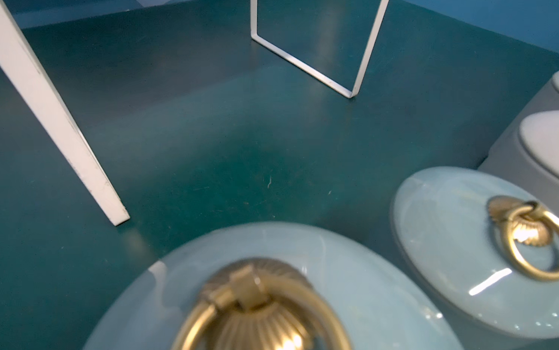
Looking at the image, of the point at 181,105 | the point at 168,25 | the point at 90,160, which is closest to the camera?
the point at 90,160

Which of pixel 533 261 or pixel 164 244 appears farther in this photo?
pixel 164 244

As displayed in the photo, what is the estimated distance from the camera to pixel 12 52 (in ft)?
0.33

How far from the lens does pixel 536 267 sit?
85mm

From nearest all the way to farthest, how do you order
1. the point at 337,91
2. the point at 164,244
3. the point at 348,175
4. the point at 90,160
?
the point at 90,160 < the point at 164,244 < the point at 348,175 < the point at 337,91

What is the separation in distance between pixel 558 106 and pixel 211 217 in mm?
266

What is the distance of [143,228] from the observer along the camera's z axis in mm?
172

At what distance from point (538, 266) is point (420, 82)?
307 millimetres

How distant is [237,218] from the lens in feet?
0.61

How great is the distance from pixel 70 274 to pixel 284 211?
14.7 centimetres

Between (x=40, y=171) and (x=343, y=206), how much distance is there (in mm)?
246

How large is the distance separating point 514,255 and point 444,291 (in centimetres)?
2.4

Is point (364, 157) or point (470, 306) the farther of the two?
point (364, 157)

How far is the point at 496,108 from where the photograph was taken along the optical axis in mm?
321

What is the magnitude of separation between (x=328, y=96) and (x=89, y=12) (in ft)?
1.39

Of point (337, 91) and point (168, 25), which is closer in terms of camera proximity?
point (337, 91)

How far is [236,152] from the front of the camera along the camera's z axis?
0.758 feet

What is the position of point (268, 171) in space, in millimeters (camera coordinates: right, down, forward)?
(-10, -1, 220)

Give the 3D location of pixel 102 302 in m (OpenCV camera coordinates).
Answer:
(-0.106, 0.071, 0.139)

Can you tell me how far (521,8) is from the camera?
0.52 meters

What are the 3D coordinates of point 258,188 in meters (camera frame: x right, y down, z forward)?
(-0.018, 0.012, 0.207)

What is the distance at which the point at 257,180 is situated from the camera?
0.21 metres

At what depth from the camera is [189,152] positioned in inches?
8.83
